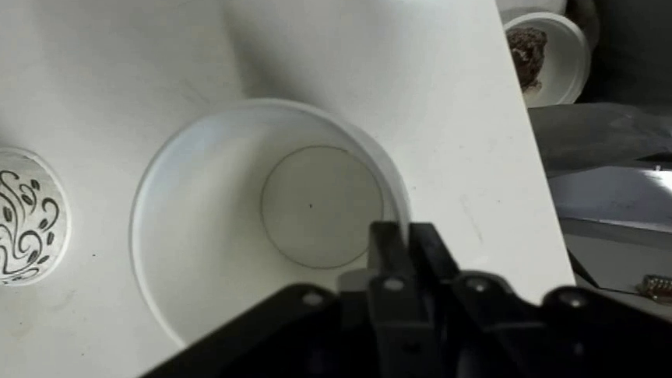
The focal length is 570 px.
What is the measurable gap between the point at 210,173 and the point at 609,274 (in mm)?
331

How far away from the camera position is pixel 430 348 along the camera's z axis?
0.10 m

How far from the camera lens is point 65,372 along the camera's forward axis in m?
0.35

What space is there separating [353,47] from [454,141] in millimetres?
75

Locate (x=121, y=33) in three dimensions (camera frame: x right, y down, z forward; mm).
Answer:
(-128, -93, 335)

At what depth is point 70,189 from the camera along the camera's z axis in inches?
13.60

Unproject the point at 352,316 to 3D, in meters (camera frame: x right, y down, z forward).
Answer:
(0.003, 0.028, 0.124)

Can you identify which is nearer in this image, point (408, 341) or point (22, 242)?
point (408, 341)

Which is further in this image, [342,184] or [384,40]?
[384,40]

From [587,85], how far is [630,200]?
12.96 inches

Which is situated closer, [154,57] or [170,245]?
[170,245]

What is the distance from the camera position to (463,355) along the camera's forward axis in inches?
4.79

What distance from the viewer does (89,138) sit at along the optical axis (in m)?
0.34

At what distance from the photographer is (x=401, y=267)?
0.456 feet

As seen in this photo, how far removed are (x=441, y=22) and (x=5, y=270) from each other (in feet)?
0.91

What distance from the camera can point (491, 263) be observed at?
0.32m

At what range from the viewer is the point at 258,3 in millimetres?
323
